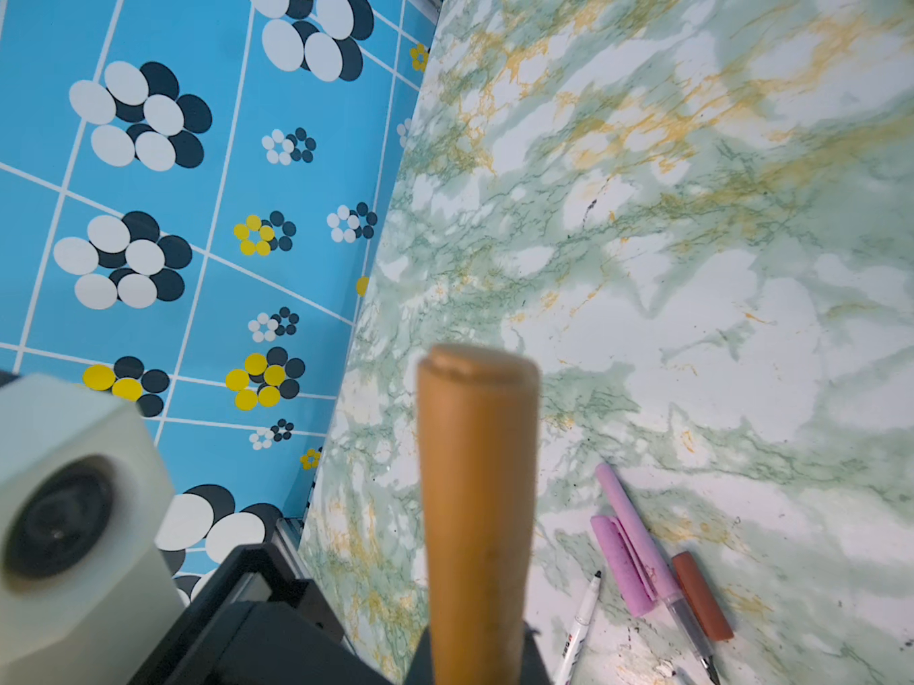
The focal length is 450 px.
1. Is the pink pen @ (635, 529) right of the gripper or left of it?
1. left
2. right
2.
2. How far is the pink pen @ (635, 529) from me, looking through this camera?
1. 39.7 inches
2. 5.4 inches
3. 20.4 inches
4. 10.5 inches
4.
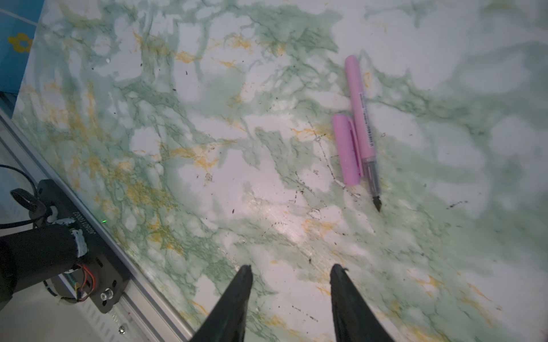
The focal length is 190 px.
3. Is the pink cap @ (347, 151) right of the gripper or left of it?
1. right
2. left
1.
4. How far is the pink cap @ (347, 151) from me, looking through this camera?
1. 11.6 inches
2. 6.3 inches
2.
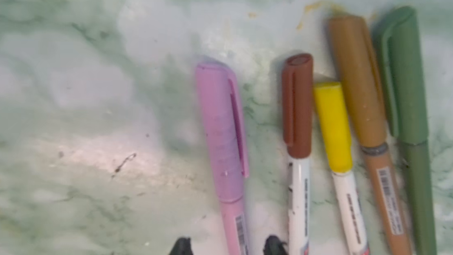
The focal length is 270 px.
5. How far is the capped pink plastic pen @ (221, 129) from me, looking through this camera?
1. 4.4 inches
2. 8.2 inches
1.
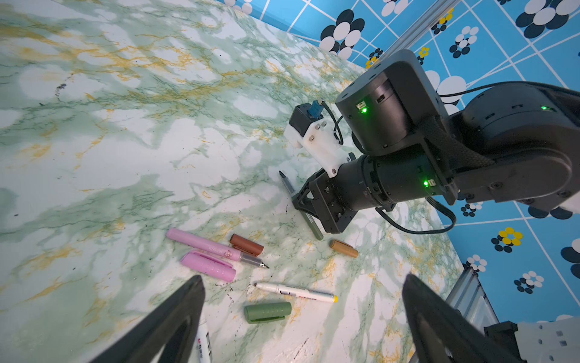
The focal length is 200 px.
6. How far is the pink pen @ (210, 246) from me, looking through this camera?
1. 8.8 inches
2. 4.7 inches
1.
